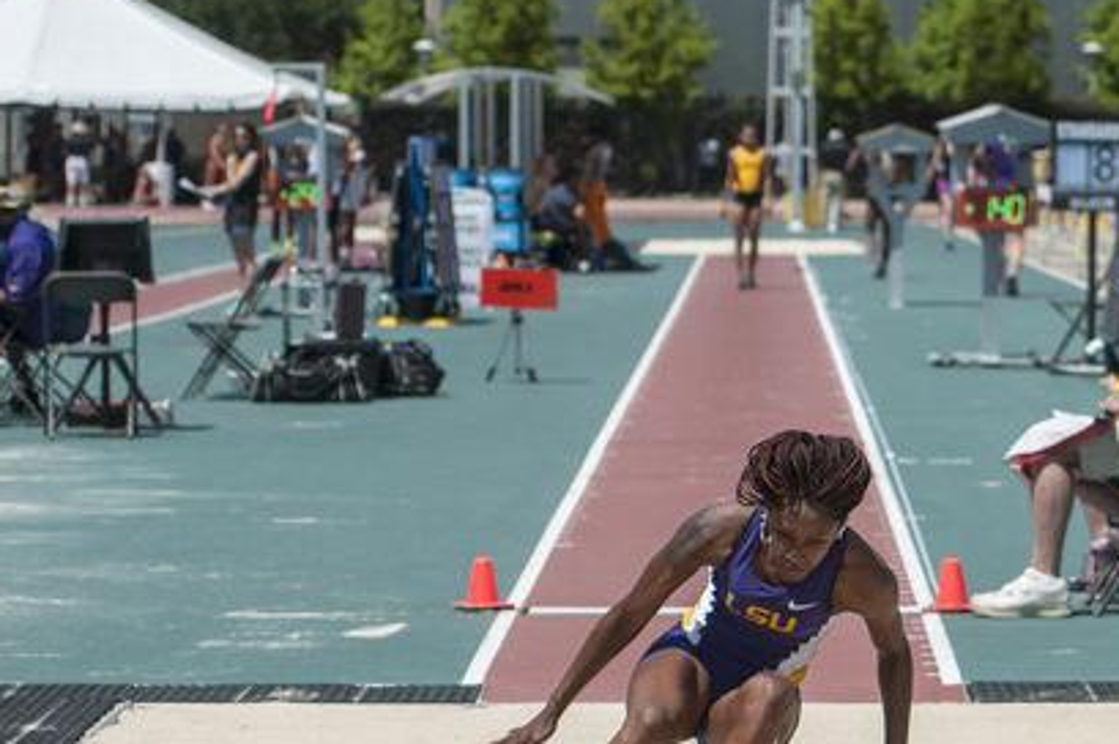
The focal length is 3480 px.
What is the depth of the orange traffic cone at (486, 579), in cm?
1293.0
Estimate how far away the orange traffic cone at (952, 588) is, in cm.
1300.0
